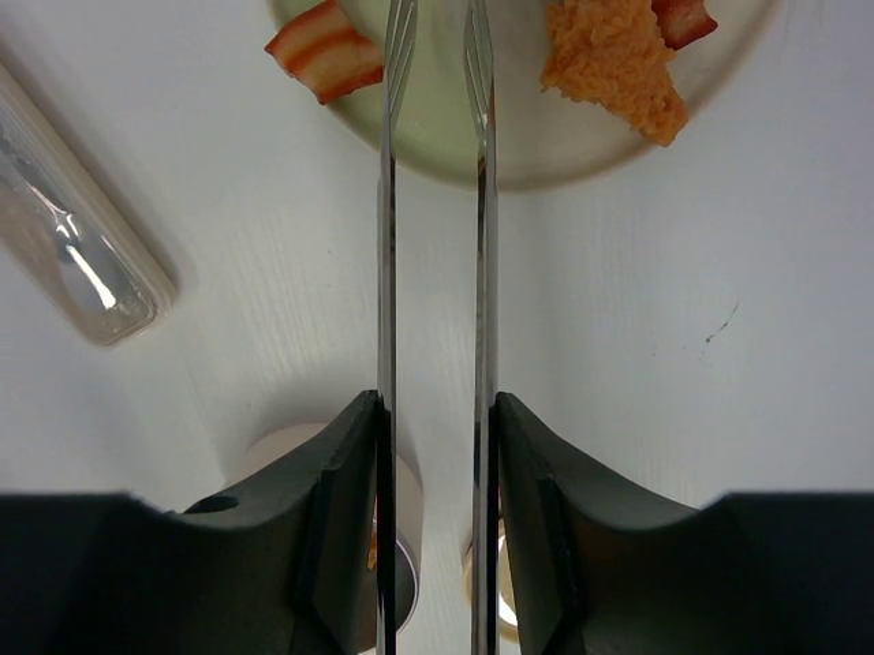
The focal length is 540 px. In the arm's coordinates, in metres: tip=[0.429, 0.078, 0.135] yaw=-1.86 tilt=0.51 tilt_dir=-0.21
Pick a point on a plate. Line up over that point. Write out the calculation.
Plate: at (556, 139)
Going straight down, the gripper lands at: (448, 283)
Error right in the picture ≈ 0.048 m
Error up in the picture ≈ 0.067 m
Picture right, in the arm's axes = (cos(yaw), sin(yaw)) = (cos(-1.86), sin(-1.86)) = (-0.285, -0.958)
Picture up, in the arm's axes = (-sin(yaw), cos(yaw)) = (0.958, -0.285)
Move = error right × picture right + error up × picture up = 0.048 × (-0.285, -0.958) + 0.067 × (0.958, -0.285) = (0.051, -0.065) m
New position = tip + move = (0.429, 0.078) + (0.051, -0.065) = (0.480, 0.013) m
Length of the move = √(0.051² + (-0.065)²) = 0.083 m
Lined up already (within 0.02 m)? 0.083 ≥ 0.02, so no
